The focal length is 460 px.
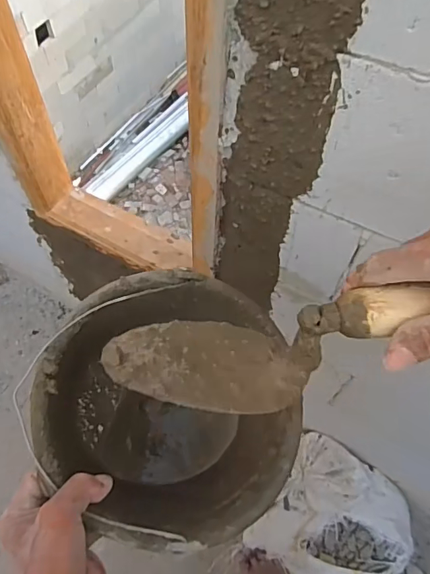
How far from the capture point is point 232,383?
0.30m

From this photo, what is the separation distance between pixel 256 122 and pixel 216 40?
0.10 m

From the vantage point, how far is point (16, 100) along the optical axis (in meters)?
0.80

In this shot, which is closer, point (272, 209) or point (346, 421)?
point (272, 209)

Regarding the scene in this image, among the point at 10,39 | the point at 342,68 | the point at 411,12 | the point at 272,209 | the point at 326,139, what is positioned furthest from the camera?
the point at 10,39

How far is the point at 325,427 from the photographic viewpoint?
128.7 centimetres

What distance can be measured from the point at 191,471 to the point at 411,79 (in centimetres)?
44.0

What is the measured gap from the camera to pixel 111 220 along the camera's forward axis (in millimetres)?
1012

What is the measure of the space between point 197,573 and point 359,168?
1.21 m

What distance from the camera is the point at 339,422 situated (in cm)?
126.8

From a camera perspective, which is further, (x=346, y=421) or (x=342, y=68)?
(x=346, y=421)

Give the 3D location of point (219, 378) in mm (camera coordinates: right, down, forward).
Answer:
(2, 58, 299)

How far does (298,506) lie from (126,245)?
0.86m

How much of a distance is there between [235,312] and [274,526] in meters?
1.03

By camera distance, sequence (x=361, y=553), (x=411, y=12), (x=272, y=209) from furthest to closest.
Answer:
(x=361, y=553), (x=272, y=209), (x=411, y=12)

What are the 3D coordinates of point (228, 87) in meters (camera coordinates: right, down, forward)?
(0.012, -0.217, 0.501)

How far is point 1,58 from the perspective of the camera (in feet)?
2.38

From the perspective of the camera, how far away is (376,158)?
49.1 centimetres

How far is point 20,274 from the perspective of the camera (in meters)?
1.70

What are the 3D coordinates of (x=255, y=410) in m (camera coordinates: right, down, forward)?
(0.023, 0.075, 0.285)

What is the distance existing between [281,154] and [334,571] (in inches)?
45.52

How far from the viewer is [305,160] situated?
0.54 metres

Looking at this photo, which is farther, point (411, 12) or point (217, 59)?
point (217, 59)
